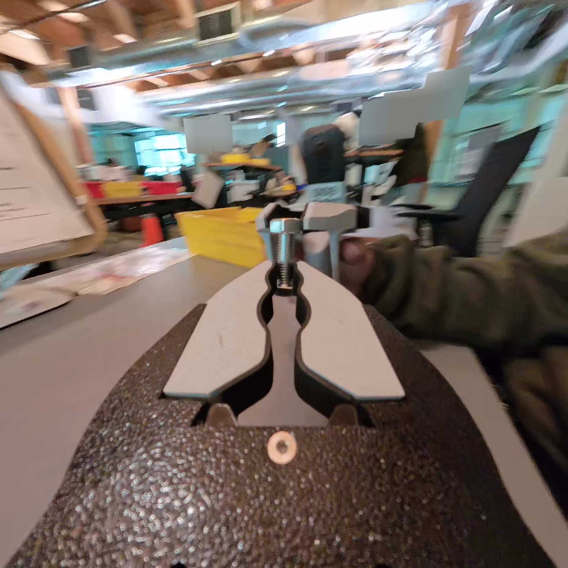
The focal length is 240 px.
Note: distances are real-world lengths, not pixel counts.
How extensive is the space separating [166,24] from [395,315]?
6.099m

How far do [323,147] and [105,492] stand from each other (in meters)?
0.264

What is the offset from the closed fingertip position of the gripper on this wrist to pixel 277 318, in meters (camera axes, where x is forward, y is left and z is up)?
(0.195, 0.008, -0.060)

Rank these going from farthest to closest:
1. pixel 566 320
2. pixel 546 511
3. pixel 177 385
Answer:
pixel 566 320
pixel 546 511
pixel 177 385

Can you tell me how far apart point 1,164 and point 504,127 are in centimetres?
213.1

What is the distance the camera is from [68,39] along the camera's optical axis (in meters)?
4.237

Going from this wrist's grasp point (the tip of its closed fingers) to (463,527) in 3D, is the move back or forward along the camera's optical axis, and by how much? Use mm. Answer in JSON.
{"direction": "back", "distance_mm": 104}

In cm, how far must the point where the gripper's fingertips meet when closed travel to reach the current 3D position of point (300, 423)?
13.2

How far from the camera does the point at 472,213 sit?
1.051 meters

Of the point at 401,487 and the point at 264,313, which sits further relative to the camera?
the point at 264,313

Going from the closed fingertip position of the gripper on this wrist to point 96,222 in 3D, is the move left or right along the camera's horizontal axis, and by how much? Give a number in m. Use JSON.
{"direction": "left", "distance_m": 0.296}

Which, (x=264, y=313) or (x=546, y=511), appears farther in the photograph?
(x=546, y=511)

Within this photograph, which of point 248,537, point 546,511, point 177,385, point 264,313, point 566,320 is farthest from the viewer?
point 566,320

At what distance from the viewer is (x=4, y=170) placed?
30.1cm

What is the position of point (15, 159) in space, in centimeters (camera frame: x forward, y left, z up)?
(31.4, 35.4, 16.3)

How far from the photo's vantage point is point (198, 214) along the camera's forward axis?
0.661 meters

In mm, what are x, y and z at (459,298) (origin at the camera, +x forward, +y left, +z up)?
(269, -199, -16)

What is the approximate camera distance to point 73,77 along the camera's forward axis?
169.28 inches

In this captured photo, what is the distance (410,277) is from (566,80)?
19.313 feet

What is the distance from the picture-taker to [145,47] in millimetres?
3605

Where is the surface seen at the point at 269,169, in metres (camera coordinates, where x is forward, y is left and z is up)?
(3.768, 0.227, 1.817)

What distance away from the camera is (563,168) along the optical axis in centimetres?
279.4

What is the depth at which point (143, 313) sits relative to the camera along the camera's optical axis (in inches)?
13.75

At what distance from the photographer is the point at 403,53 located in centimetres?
426.2

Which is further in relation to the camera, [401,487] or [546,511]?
[546,511]

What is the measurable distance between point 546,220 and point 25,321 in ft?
15.285

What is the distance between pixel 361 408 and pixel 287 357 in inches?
8.17
